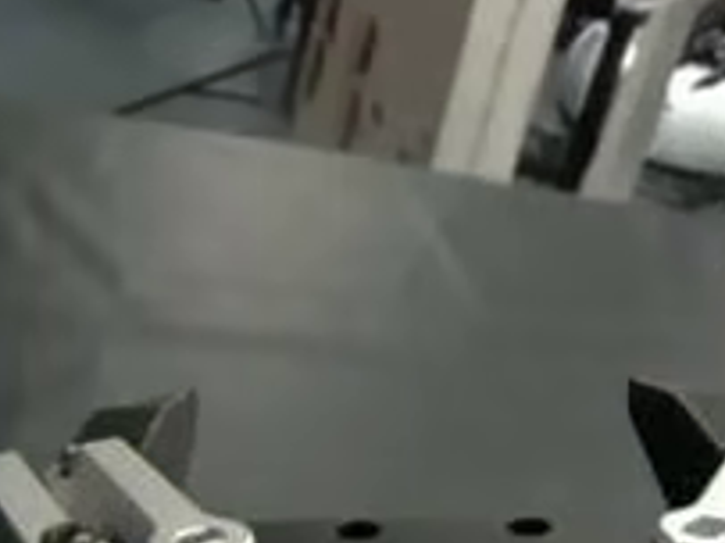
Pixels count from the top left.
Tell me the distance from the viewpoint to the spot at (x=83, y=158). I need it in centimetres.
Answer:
About 56.7 cm from the camera.
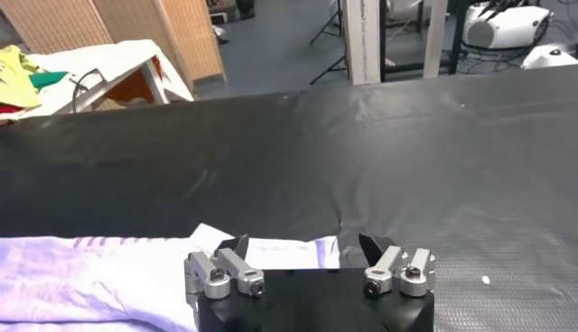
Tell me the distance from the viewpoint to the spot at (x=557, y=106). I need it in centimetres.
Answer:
About 39.4 cm from the camera.
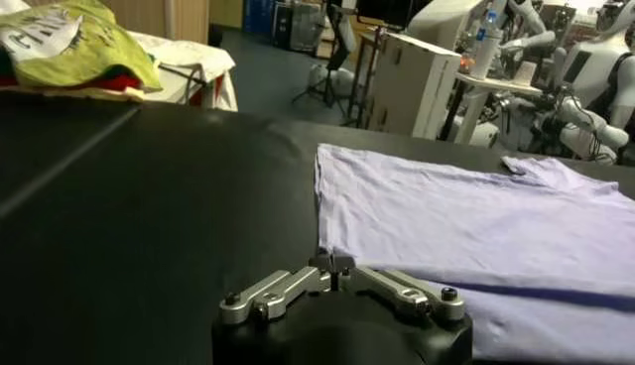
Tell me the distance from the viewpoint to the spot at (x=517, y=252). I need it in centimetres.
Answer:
About 41.2 cm from the camera.
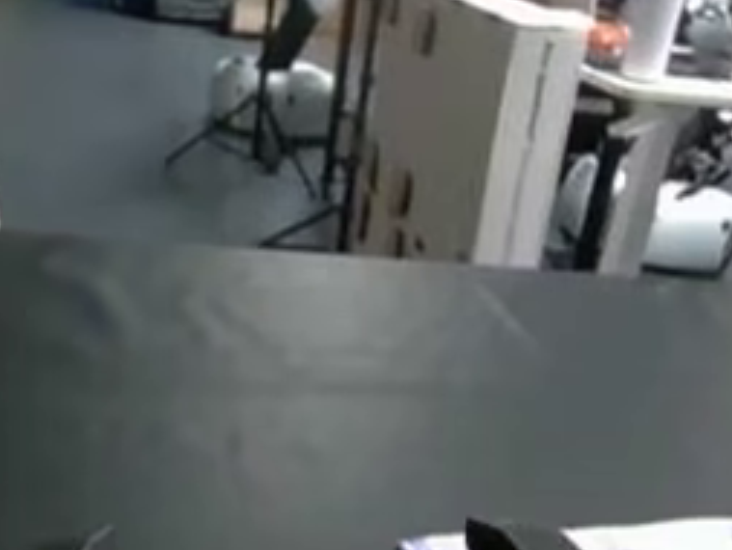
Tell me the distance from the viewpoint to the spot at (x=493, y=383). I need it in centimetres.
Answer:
About 56.2 cm from the camera.
